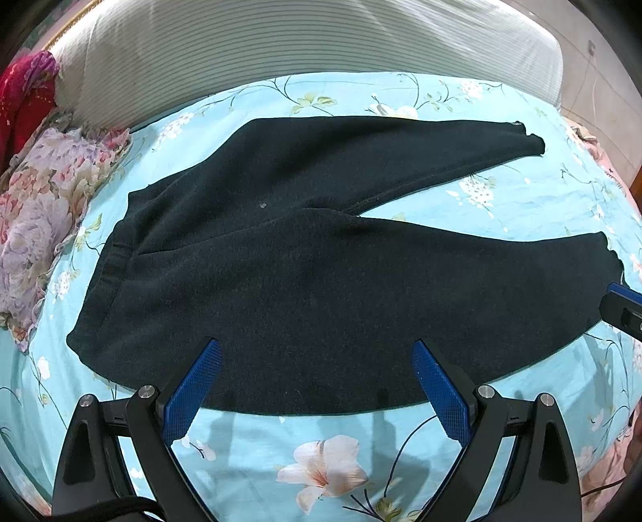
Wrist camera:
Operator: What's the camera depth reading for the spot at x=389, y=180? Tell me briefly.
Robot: Roughly 24.2 cm from the viewpoint.
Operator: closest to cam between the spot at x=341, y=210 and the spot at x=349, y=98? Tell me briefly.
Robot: The spot at x=341, y=210 is nearer the lens.
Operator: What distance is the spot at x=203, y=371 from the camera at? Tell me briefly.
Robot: Looks like 9.0 cm.
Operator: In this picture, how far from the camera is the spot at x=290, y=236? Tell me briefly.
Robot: Depth: 20.3 cm.
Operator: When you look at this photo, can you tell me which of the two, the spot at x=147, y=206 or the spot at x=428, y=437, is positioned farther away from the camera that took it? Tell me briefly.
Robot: The spot at x=147, y=206 is farther.
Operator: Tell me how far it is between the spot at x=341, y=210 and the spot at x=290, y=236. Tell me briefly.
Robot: The distance is about 5.5 cm.
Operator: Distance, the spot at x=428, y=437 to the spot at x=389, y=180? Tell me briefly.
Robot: About 24.0 cm apart.
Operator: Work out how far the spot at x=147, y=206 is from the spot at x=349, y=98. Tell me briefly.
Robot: roughly 32.2 cm
